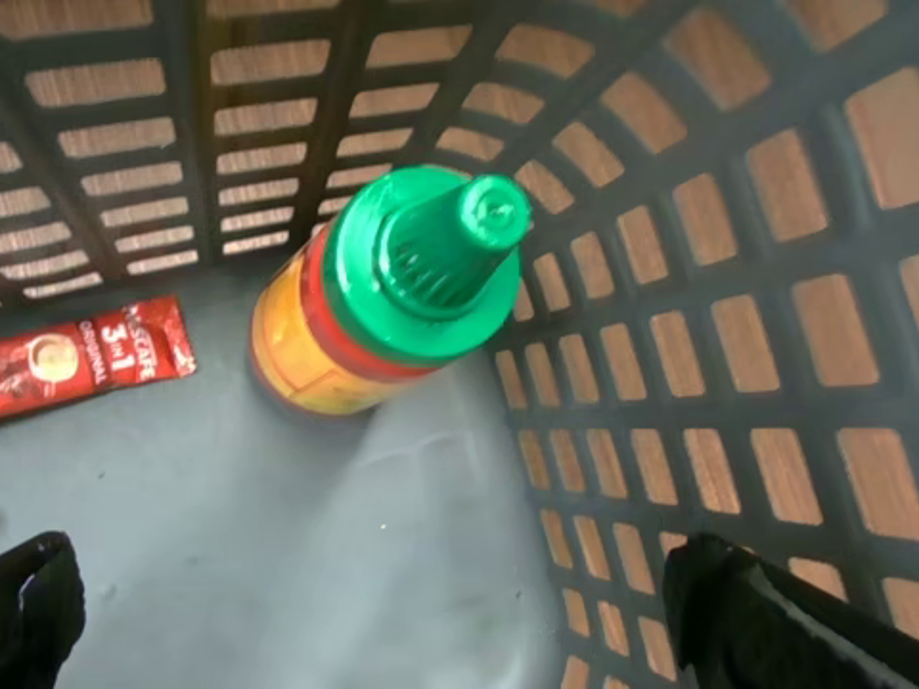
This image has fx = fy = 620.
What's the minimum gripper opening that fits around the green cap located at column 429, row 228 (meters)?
That'd be about 0.037 m.

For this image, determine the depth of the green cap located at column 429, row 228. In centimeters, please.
The green cap located at column 429, row 228 sits about 10.6 cm away.

